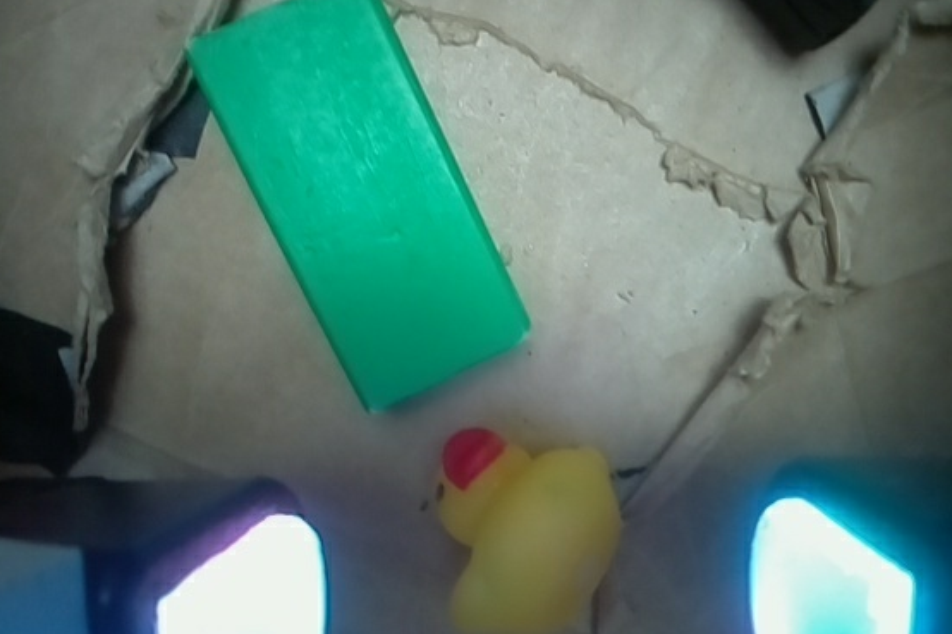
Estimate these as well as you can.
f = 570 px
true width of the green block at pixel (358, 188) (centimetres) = 2.9
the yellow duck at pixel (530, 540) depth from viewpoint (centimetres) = 8.2
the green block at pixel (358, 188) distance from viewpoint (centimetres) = 8.4
